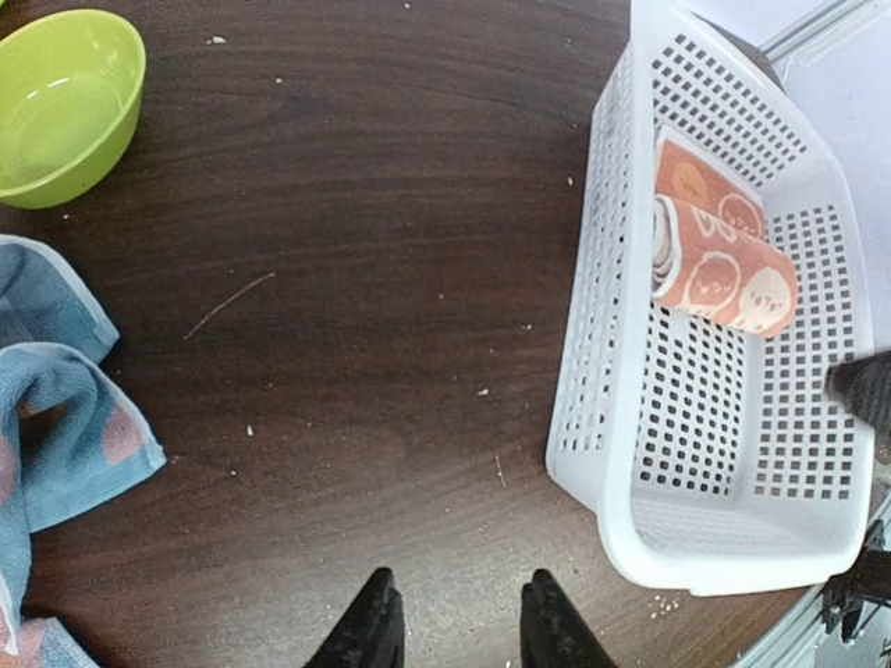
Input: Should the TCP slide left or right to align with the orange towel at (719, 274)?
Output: Right
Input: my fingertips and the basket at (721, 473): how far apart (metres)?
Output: 0.291 metres
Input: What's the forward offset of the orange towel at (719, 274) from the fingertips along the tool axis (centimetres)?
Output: 20.9 centimetres
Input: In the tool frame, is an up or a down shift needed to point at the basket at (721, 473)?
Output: Down
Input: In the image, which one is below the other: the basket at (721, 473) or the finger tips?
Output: The finger tips
